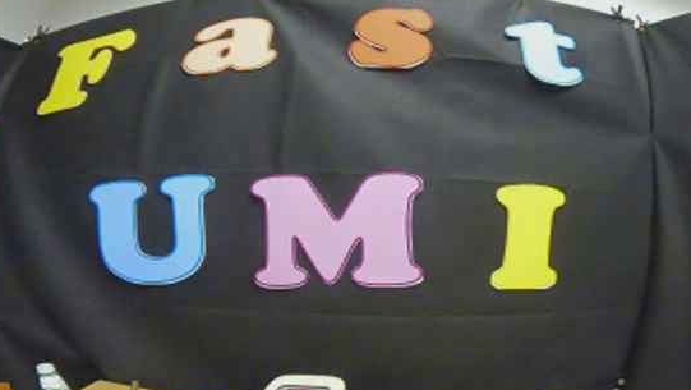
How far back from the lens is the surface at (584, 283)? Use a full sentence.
The distance between the lens and the surface at (584, 283) is 0.725 meters.
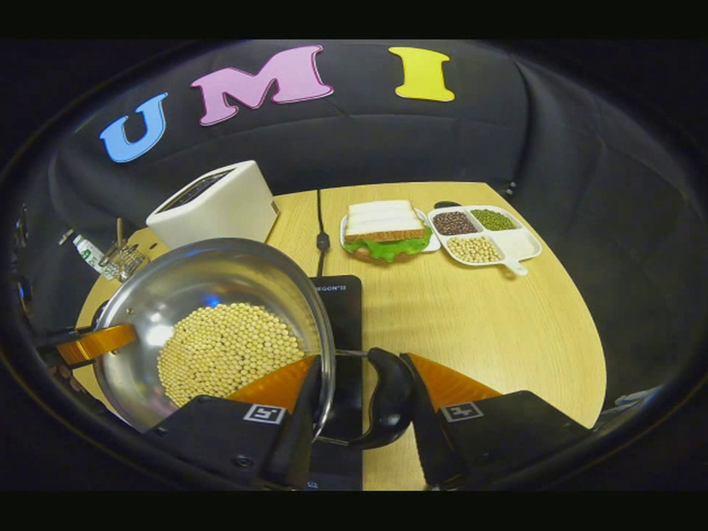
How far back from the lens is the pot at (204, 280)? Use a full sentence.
The distance between the lens and the pot at (204, 280) is 0.199 meters.
